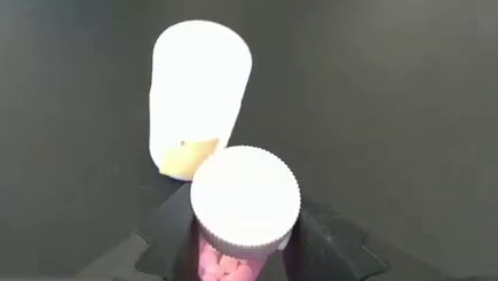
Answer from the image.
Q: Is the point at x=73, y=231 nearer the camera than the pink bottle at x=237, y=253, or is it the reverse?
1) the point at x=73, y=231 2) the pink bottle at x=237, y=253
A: 2
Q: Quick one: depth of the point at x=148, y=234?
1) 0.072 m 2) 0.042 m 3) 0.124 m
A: 1
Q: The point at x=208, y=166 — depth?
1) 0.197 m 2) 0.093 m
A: 2
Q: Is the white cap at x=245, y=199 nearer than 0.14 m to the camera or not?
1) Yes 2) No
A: 1
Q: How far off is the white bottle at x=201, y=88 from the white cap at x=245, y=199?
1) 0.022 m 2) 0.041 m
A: 2
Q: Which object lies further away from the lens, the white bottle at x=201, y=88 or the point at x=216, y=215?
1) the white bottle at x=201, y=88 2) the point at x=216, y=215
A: 1
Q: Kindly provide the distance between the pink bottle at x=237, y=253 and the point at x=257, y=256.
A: 0.005 m.
